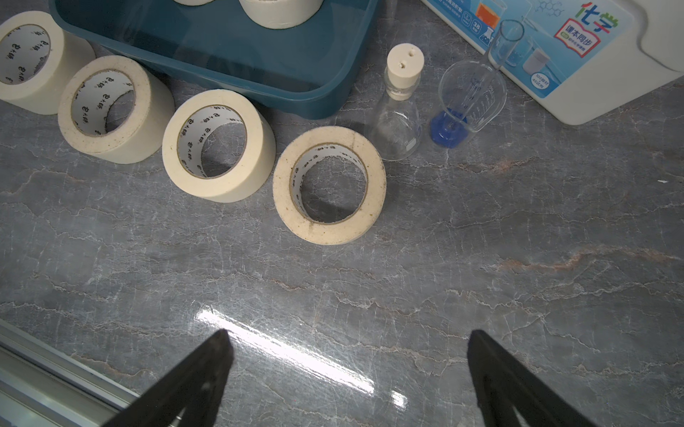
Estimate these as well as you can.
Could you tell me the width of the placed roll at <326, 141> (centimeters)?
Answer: ~11.6 centimeters
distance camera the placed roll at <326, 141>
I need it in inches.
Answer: ~10.0 inches
